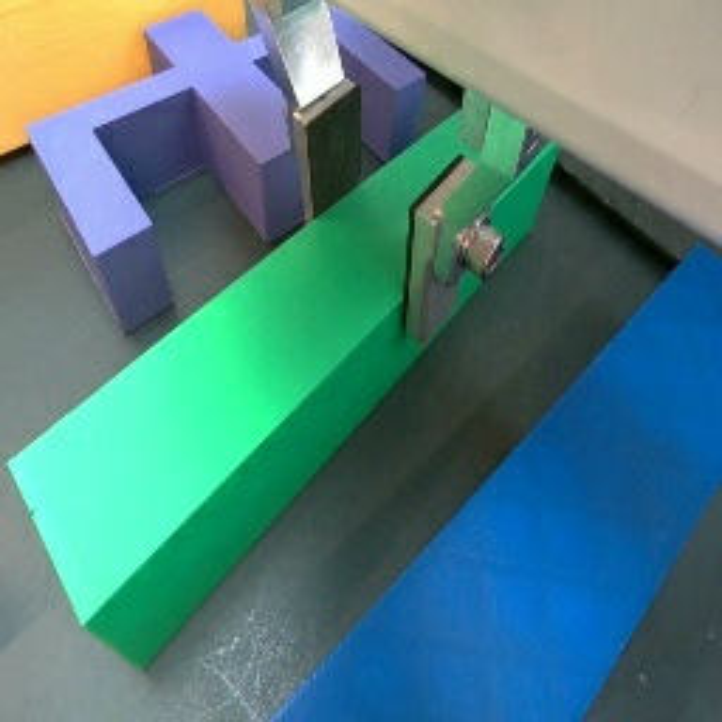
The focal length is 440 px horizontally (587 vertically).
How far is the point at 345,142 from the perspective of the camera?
0.509ft

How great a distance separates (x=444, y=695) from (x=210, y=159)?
0.616 ft

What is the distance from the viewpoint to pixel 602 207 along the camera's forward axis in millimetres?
213

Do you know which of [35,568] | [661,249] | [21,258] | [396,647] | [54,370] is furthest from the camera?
[661,249]

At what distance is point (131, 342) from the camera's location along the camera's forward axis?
0.529 ft

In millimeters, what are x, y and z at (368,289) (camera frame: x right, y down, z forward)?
(5, -17, 144)

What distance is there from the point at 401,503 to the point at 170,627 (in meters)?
0.072

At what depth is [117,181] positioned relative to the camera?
0.155 metres

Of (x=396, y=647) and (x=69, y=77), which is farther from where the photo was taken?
(x=69, y=77)

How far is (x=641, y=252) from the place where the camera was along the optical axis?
20.7cm

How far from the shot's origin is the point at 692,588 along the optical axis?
0.444ft

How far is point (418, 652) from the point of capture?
0.088 m

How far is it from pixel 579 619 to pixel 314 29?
0.452 ft

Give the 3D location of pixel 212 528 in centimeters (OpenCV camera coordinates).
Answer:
(-3.7, 3.4, 11.7)

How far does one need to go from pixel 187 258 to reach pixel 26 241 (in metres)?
0.066

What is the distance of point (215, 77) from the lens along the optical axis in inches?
7.54

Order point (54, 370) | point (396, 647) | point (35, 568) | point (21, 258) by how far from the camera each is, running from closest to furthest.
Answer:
point (396, 647)
point (35, 568)
point (54, 370)
point (21, 258)

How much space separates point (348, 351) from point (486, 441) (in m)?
0.058

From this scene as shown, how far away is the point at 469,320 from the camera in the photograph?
179 mm

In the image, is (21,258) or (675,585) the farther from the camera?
(21,258)

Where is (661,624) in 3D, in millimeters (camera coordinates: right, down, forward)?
(92, 59, 130)

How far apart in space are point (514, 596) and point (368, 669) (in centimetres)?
3.4
